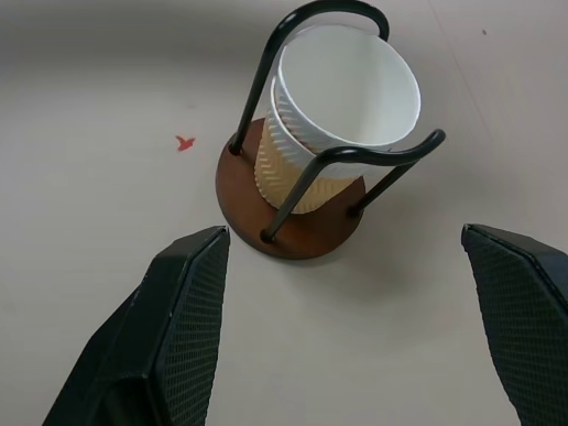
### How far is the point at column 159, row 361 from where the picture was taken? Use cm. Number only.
6.2

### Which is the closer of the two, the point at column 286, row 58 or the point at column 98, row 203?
point at column 286, row 58

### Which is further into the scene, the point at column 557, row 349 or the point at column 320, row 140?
point at column 320, row 140

